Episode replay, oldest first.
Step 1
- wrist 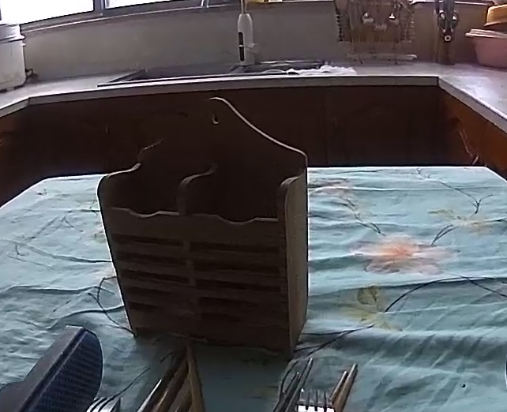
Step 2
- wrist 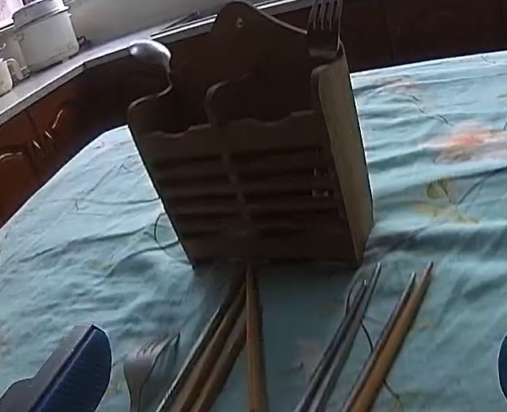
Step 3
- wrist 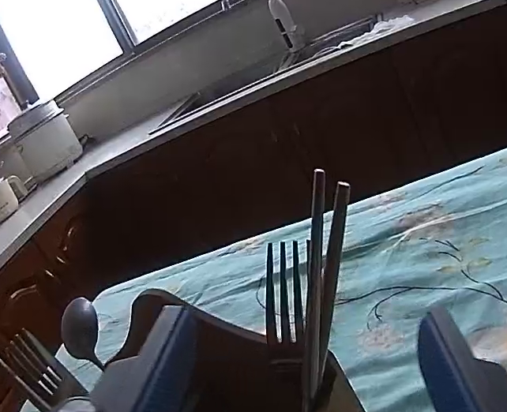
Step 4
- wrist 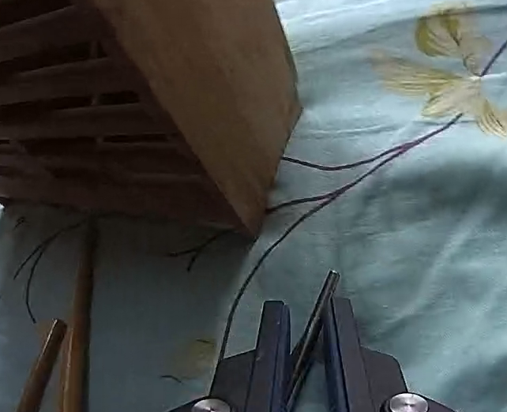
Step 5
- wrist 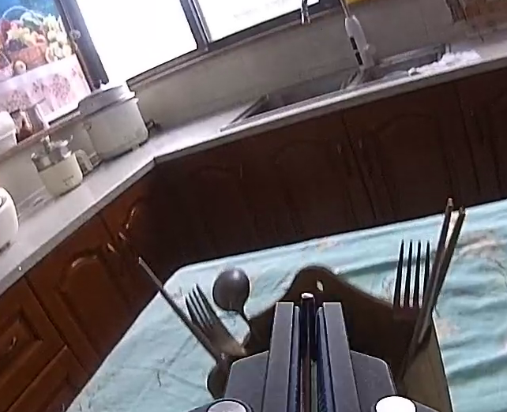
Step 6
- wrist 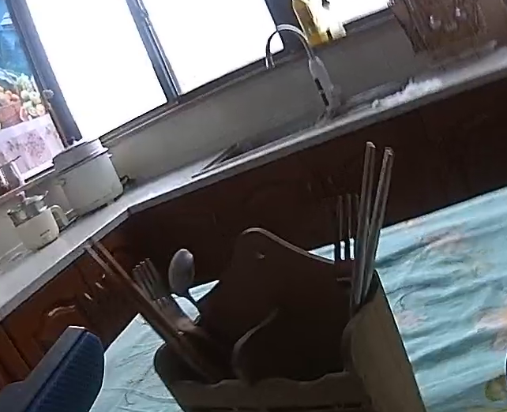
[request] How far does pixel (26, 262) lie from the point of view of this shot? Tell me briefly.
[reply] Maybe 1.59 metres.
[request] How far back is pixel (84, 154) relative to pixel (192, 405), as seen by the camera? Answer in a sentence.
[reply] It's 1.72 metres deeper.
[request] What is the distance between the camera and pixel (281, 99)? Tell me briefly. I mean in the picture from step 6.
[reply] About 2.01 metres.
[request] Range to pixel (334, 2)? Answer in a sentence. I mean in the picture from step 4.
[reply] Its depth is about 0.20 metres.
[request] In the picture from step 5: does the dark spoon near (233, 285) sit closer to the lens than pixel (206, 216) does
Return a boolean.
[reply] true
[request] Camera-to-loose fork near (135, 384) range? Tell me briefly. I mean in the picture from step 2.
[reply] Somewhere near 0.29 metres.
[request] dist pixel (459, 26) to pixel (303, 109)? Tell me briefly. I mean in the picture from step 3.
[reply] Around 0.48 metres, point to point.
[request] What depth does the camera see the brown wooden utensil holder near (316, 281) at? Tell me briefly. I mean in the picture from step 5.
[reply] Somewhere near 0.31 metres.
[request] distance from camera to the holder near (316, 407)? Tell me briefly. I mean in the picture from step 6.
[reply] Looks like 0.26 metres.
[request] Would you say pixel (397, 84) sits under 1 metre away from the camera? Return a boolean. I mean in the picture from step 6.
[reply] false
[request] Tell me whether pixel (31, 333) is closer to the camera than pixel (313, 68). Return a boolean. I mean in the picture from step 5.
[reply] true
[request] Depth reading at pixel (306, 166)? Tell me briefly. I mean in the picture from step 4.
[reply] Around 0.16 metres.
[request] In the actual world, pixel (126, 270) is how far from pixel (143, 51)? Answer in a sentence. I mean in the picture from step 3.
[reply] I'd say 0.95 metres.
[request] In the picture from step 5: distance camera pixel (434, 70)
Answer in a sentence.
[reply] It's about 1.29 metres away.
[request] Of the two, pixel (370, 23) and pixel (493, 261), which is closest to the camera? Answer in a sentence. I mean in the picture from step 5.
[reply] Pixel (493, 261) is closer to the camera.
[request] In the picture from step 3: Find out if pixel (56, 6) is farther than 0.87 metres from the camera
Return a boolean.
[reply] true
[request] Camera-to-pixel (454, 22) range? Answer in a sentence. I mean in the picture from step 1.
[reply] The depth is 1.63 metres.
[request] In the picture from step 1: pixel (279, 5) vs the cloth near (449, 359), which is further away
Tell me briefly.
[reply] Farther: pixel (279, 5)
